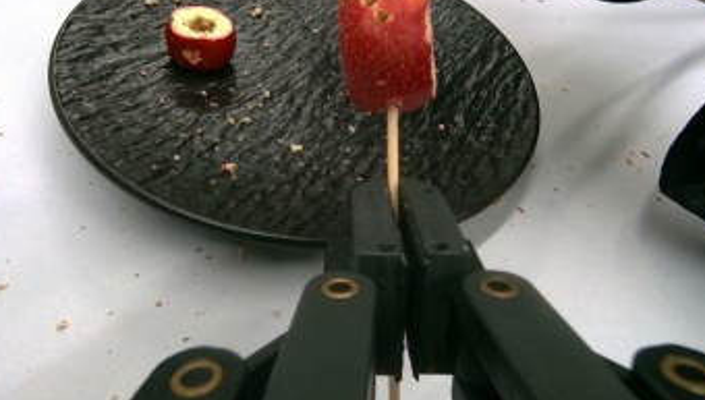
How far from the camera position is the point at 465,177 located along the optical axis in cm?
17.1

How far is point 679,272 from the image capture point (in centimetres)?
18.4

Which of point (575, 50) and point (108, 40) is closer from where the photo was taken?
point (108, 40)

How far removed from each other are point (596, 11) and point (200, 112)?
29.8 centimetres

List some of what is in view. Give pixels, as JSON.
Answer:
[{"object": "skewer", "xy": [390, 144]}]

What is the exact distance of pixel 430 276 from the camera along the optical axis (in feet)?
0.247

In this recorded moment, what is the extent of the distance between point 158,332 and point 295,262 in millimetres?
48

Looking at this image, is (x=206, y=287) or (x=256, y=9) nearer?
(x=206, y=287)

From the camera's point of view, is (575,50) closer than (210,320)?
No

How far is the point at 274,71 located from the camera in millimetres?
208

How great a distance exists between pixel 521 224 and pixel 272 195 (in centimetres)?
10.2

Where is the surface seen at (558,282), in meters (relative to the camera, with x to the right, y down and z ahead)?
(0.078, 0.031, 0.171)

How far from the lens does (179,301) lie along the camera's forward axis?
142mm

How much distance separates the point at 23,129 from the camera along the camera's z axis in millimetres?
174

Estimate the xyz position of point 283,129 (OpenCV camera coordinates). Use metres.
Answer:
(-0.029, -0.029, 0.184)

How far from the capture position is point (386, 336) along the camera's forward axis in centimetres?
7.8

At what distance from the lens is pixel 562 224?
0.190 m
